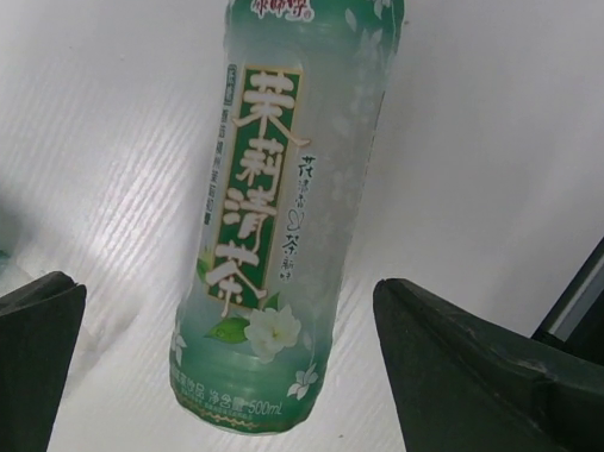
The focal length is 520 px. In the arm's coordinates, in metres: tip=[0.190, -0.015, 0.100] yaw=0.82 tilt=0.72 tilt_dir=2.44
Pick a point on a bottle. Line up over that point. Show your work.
Bottle: at (315, 13)
Where the gripper would land: (232, 262)
Offset right in the image ~ 0.026 m
Offset up in the image ~ 0.082 m
Image right, in the arm's axes = (cos(yaw), sin(yaw)) = (cos(0.82), sin(0.82)) = (0.682, 0.731)
Image up, in the arm's axes = (-sin(yaw), cos(yaw)) = (-0.731, 0.682)
Move = offset right * image right + offset up * image up = 0.026 * (0.682, 0.731) + 0.082 * (-0.731, 0.682) = (-0.042, 0.075) m
Target = tip + move = (0.190, -0.015) + (-0.042, 0.075) = (0.148, 0.060) m
Distance to move = sqrt((-0.042)**2 + 0.075**2) = 0.086 m
Lined up before moving (within 0.02 m)? 0.086 >= 0.02, so no
